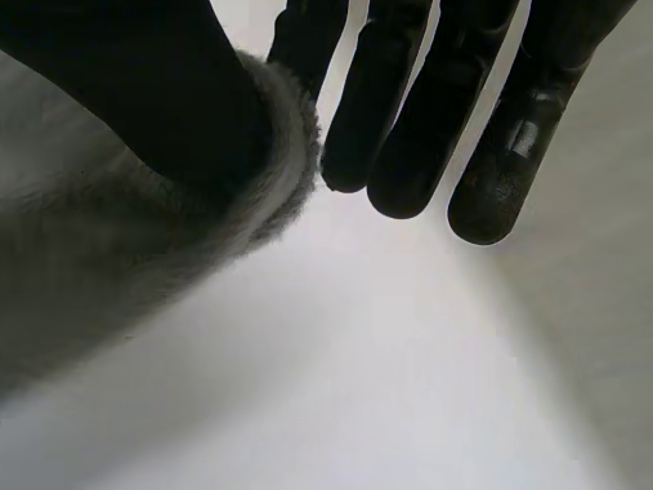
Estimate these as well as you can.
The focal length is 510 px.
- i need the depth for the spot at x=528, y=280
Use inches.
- 23.0 inches
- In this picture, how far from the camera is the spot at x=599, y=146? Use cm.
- 57.8 centimeters
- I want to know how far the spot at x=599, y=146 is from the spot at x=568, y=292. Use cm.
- 17.9 centimeters
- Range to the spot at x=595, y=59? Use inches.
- 22.2 inches
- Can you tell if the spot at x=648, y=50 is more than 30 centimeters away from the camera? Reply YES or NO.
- YES
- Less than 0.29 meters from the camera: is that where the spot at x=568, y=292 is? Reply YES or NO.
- NO
